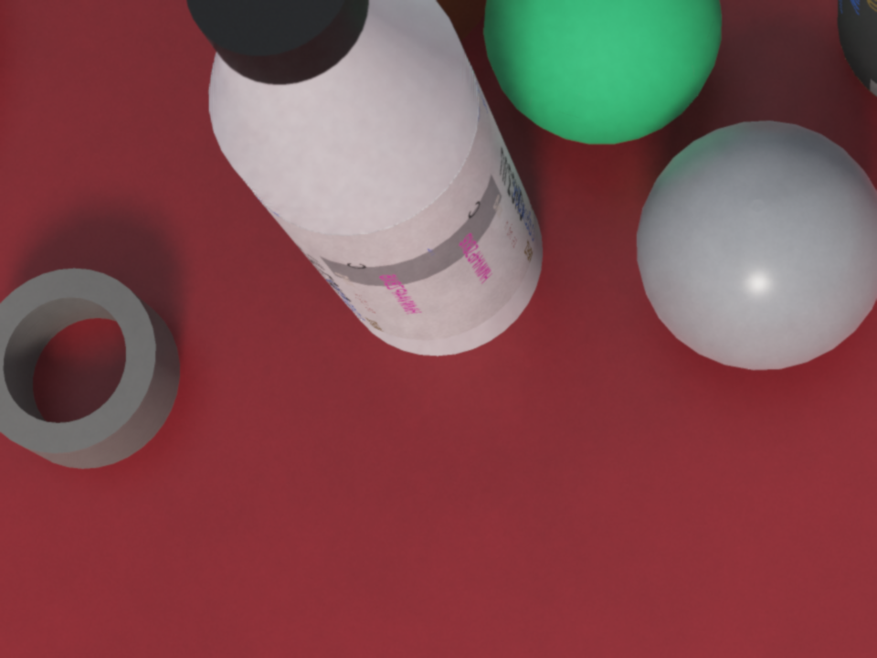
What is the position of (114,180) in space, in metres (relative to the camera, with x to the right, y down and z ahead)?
(-0.085, -0.039, 0.511)

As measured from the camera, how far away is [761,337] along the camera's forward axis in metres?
0.425

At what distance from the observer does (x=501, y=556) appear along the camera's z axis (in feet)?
1.527

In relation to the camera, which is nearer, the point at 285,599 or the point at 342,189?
the point at 342,189

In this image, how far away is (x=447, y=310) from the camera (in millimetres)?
447

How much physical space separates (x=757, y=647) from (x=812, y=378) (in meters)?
0.065

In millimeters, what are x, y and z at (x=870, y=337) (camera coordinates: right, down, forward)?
(103, 2, 463)

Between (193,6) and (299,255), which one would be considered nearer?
(193,6)

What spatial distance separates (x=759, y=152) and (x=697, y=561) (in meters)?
0.099

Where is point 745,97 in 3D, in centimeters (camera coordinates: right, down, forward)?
(7.7, -5.8, 48.5)

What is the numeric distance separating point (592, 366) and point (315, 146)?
0.134 metres

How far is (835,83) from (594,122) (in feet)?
0.227

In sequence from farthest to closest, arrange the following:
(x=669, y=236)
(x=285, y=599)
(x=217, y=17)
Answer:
(x=285, y=599), (x=669, y=236), (x=217, y=17)

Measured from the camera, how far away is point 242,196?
50.3 cm

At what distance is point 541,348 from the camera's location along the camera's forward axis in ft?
1.566

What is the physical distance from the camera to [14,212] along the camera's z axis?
0.514m

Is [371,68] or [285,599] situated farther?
[285,599]

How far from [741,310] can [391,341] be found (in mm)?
96

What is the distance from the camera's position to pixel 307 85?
34.9cm

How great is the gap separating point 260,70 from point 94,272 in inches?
6.24

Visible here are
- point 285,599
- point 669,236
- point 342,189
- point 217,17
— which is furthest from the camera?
point 285,599

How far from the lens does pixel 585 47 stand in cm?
44.0

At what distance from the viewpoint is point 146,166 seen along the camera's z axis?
0.510 metres
